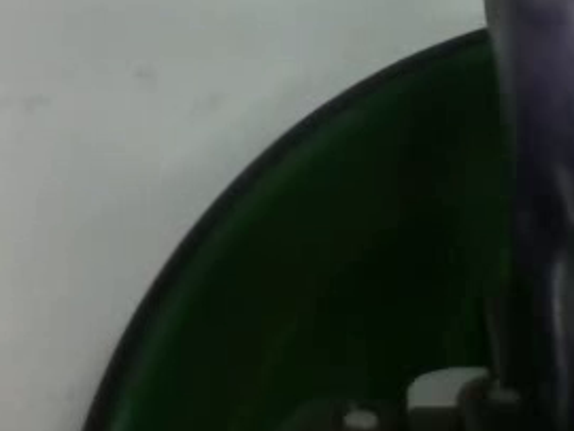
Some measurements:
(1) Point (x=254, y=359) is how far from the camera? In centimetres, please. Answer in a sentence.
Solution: The z-distance from the camera to point (x=254, y=359) is 24cm.
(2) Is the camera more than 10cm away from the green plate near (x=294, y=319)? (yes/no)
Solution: yes
